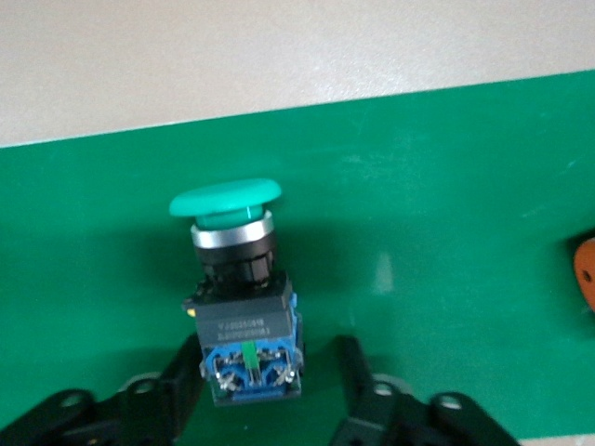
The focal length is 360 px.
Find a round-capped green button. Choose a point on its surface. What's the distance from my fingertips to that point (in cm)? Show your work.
Where the fingertips would meet: at (276, 355), depth ≈ 16.4 cm
Round-capped green button: at (226, 204), depth ≈ 11.9 cm
Forward = object depth - fingertip depth = 11.9 - 16.4 = -4.5 cm
Right of the fingertips ≈ -1.4 cm
Down from the fingertips ≈ -6.6 cm
Straight-line distance = sqrt(forward^2 + right^2 + down^2) = sqrt((-4.5)^2 + (-1.4)^2 + (-6.6)^2) = 8.1 cm
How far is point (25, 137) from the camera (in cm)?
21.3
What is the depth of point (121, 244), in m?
0.14
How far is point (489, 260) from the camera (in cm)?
14.2
